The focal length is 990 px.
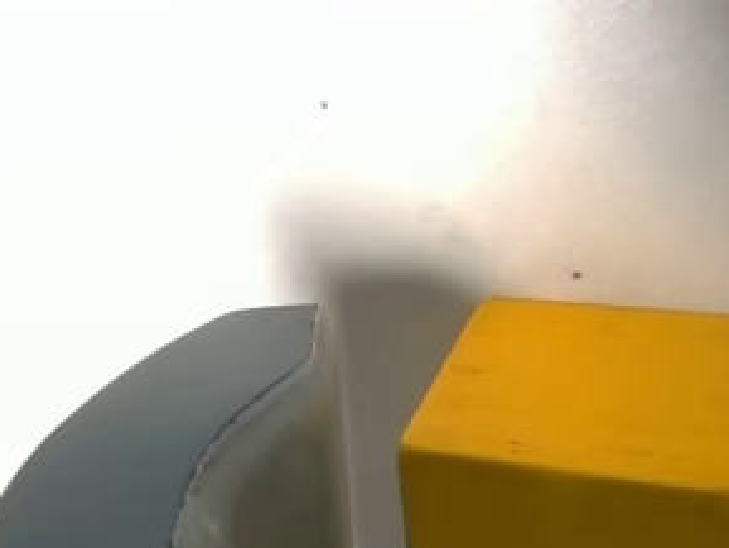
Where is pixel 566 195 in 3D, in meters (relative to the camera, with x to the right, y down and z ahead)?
(0.028, -0.011, 0.142)

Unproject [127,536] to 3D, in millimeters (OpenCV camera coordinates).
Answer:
(-20, 22, 81)

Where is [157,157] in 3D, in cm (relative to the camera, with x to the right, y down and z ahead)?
(-3.4, -1.9, 16.4)

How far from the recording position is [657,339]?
0.136 meters

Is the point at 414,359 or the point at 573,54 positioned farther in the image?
the point at 414,359

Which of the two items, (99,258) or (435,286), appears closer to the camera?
(435,286)

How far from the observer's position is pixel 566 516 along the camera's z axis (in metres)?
0.116

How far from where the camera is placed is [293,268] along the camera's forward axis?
0.538ft

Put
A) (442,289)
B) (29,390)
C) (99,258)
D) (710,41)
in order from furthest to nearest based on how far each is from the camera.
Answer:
1. (29,390)
2. (99,258)
3. (442,289)
4. (710,41)

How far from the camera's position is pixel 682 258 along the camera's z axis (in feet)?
0.458

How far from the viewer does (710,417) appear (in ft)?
0.392

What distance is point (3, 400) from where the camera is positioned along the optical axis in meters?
0.207

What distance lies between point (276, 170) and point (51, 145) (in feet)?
0.140

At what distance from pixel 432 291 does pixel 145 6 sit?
61 millimetres

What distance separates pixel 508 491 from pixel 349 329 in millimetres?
55

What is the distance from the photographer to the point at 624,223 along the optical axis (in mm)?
140

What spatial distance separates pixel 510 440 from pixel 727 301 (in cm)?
4.2

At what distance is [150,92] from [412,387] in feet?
0.209

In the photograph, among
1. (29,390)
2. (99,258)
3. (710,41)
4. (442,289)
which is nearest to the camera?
(710,41)

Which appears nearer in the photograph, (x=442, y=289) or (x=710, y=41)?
(x=710, y=41)

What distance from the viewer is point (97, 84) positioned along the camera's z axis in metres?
0.162

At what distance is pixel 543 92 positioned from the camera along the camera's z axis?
0.137 metres

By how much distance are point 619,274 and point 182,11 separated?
75 mm
